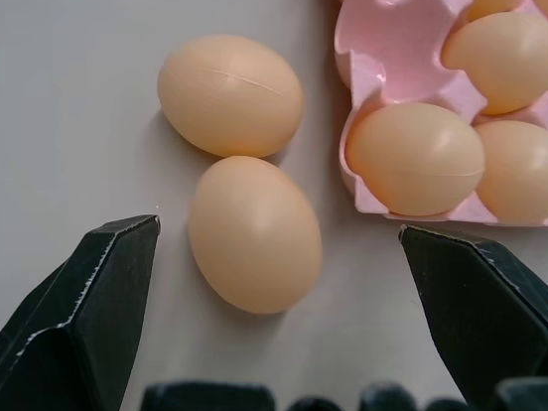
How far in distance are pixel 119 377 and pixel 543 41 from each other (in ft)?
0.587

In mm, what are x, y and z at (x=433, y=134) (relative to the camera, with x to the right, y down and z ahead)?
(51, -23, 128)

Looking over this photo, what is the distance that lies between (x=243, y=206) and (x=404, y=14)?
4.48 inches

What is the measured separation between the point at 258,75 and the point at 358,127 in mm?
42

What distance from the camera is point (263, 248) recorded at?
0.103 meters

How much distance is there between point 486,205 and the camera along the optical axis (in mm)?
146

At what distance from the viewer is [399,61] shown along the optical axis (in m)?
0.163

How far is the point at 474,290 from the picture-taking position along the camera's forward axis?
0.074m

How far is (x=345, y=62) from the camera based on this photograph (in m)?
0.143

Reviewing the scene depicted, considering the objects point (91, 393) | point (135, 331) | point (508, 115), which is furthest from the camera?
point (508, 115)

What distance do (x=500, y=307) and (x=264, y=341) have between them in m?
0.074

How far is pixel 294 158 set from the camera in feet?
0.504

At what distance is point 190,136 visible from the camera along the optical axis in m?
0.123

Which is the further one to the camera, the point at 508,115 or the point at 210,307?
the point at 508,115

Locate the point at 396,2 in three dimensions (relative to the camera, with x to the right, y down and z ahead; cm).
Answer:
(4.9, -8.2, 16.1)

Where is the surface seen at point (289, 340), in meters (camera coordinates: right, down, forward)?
(0.005, 0.043, 0.126)

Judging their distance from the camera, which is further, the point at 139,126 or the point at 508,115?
the point at 508,115

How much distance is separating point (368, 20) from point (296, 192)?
3.48 inches

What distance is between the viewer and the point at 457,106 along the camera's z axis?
148mm

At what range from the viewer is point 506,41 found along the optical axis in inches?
5.90

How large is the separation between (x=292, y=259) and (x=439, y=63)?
10.6 cm

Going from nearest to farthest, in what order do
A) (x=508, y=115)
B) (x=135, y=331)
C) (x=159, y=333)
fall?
(x=135, y=331), (x=159, y=333), (x=508, y=115)

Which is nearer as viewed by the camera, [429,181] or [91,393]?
[91,393]
